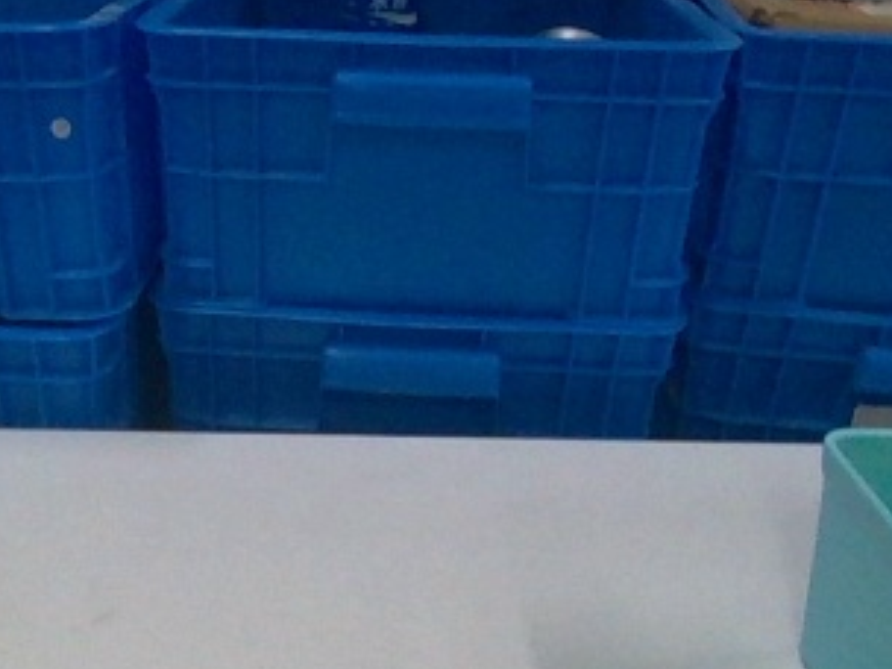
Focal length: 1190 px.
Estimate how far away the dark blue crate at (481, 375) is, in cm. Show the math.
Physical size ≈ 29.0 cm
Edge pixels: (169, 363), (658, 383)
Size in the image = √((658 − 169)² + (383 − 363)²) = 489 px
Depth = focal length × physical size / size in the image = 1190 × 29.0 / 489 = 70.6 cm
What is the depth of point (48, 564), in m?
0.557
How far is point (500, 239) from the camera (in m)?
0.658
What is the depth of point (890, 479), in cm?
46.7
